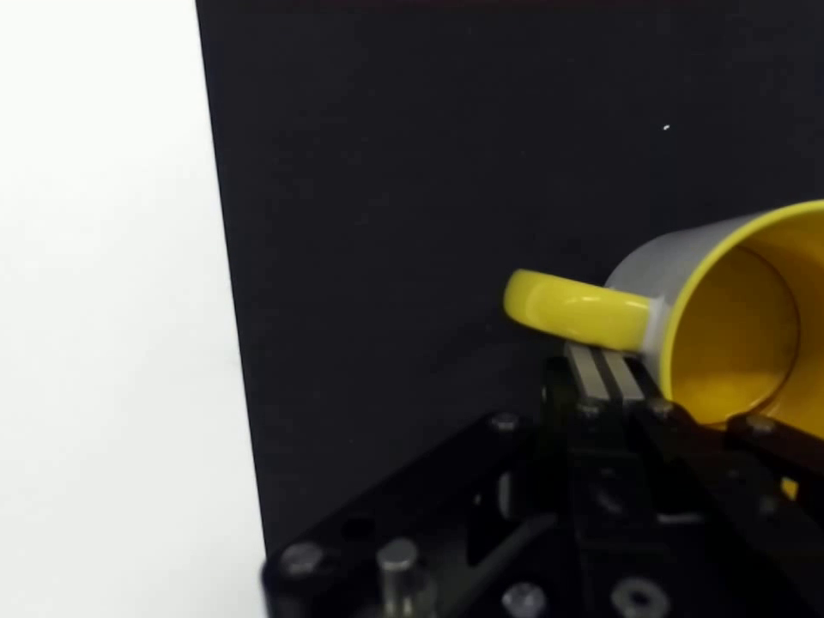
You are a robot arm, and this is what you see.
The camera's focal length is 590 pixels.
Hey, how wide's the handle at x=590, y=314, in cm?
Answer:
I'd put it at 1.6 cm.
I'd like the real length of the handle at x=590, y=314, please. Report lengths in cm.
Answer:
I'd put the handle at x=590, y=314 at 4.1 cm.
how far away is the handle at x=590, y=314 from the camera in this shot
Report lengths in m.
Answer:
I'd estimate 0.158 m.
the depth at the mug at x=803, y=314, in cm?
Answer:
I'd say 22.6 cm.
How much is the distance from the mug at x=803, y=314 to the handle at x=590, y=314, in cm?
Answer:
Straight line: 11.7 cm.
